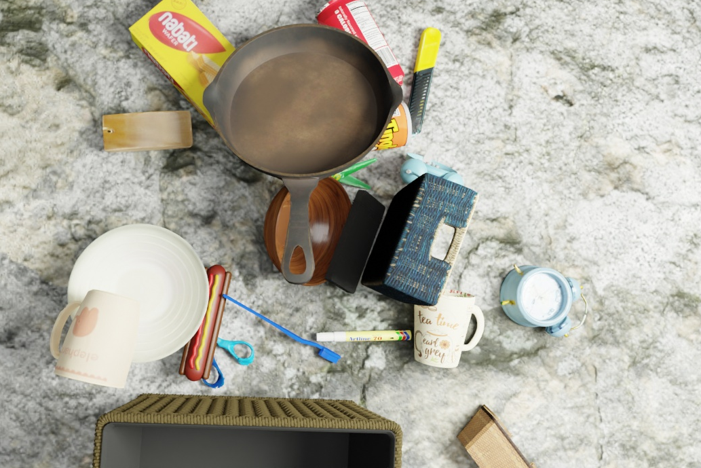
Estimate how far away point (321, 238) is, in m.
0.796
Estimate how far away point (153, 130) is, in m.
0.823
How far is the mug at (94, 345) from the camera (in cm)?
74.6
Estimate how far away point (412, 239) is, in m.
0.760
